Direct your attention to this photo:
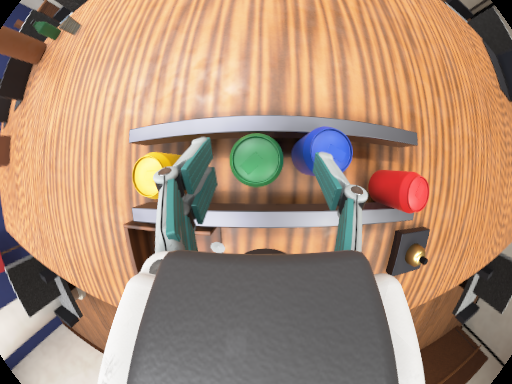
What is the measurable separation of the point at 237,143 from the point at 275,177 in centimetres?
6.0

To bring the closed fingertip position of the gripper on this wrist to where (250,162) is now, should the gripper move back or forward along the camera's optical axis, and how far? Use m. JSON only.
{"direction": "forward", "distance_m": 0.072}

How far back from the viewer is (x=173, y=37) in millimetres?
288

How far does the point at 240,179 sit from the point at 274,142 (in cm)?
5.9

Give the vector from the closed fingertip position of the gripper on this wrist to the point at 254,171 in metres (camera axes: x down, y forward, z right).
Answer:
(-0.007, 0.074, -0.008)

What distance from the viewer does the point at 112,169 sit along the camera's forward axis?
13.25 inches

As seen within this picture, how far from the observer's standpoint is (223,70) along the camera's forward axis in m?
0.300

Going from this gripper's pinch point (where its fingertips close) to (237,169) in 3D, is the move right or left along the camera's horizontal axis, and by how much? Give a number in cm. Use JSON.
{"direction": "left", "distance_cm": 2.7}

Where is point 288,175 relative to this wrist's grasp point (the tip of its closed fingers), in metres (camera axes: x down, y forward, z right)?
(-0.014, 0.191, 0.052)

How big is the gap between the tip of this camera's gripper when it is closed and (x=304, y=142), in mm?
105

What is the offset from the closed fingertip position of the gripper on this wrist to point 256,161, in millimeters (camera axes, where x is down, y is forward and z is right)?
(-18, 72, -5)

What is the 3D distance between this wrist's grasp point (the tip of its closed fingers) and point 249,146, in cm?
8.0

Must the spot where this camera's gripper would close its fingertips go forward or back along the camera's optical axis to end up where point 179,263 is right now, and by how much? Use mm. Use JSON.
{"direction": "back", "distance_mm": 110}

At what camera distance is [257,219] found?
0.899 feet

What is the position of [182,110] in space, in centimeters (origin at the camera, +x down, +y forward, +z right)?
(-15.9, 31.4, -14.4)

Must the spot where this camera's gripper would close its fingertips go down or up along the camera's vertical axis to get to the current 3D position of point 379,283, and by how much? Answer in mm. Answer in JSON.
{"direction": "down", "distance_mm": 40}

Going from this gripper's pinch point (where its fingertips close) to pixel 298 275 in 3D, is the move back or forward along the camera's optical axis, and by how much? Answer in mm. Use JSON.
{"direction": "back", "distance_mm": 111}

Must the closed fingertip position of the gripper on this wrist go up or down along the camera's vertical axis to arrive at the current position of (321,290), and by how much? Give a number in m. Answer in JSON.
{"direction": "down", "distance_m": 0.027}

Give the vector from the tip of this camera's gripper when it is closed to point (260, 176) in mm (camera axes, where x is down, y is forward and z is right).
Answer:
(-2, 75, -1)
